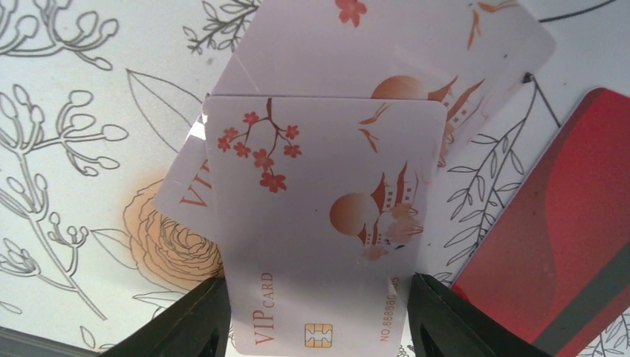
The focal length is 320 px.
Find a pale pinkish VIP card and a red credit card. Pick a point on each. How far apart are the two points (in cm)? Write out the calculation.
Pale pinkish VIP card: at (322, 163), depth ~ 7.5 cm
Red credit card: at (543, 278), depth ~ 9.2 cm
Offset across the image ~ 7.2 cm
Depth offset = 9.2 - 7.5 = 1.7 cm
Total distance = sqrt(offset across the image**2 + depth offset**2) = sqrt(7.2**2 + 1.7**2) = 7.4 cm
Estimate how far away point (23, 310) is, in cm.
10.0
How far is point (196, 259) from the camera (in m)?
0.09
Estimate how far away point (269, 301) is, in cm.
9.4
